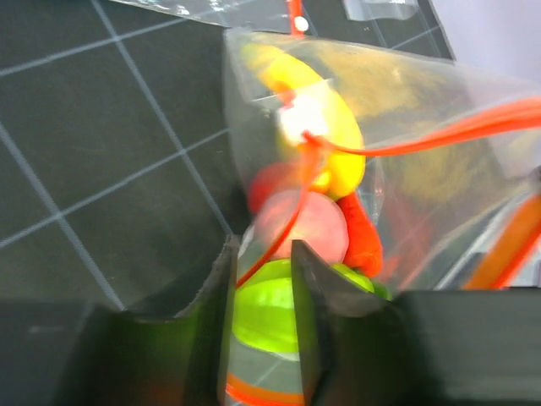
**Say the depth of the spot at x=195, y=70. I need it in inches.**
Approx. 12 in

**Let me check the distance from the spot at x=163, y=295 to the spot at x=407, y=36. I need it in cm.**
Approx. 50 cm

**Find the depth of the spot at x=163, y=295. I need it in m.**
Approx. 0.08 m

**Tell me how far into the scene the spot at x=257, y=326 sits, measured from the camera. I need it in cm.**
Approx. 18 cm

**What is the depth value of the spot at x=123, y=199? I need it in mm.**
Approx. 265 mm

